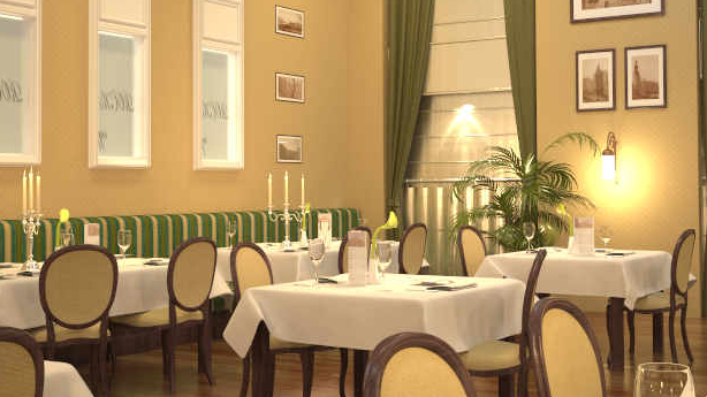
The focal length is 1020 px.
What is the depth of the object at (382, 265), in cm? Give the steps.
Edges: (385, 240), (381, 291)
Real span: about 24.6 cm
Apparent span = sqrt((385 - 381)^2 + (291 - 240)^2) = 51 px
Depth = focal length * real span / apparent span = 1020 * 24.6 / 51 = 492.0 cm
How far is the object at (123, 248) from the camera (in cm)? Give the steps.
Edges: (123, 229), (123, 265)
Real span: about 23.1 cm
Apparent span = 265 - 229 = 36 px
Depth = focal length * real span / apparent span = 1020 * 23.1 / 36 = 654.5 cm
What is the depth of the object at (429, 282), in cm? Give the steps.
Edges: (413, 283), (451, 283)
Real span: about 19.7 cm
Apparent span = 451 - 413 = 38 px
Depth = focal length * real span / apparent span = 1020 * 19.7 / 38 = 528.8 cm
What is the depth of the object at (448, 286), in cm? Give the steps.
Edges: (425, 288), (476, 286)
Real span: about 25.0 cm
Apparent span = sqrt((476 - 425)^2 + (288 - 286)^2) = 51 px
Depth = focal length * real span / apparent span = 1020 * 25.0 / 51 = 500.0 cm
